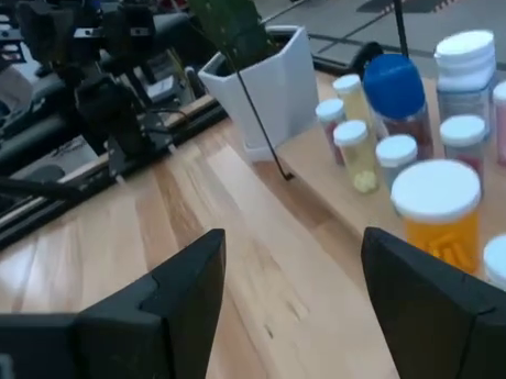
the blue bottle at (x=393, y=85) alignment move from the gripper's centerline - 8.6 centimetres right; 3.1 centimetres up
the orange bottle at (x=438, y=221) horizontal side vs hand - Right
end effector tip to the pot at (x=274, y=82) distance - 33.8 centimetres
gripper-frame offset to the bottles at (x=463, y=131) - 12.0 centimetres right; 0.6 centimetres up; 13.2 centimetres forward
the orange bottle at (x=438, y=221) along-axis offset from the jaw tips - 7.1 centimetres
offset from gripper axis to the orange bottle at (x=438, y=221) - 8.1 centimetres right; 2.9 centimetres down
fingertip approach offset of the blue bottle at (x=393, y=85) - 17.7 centimetres
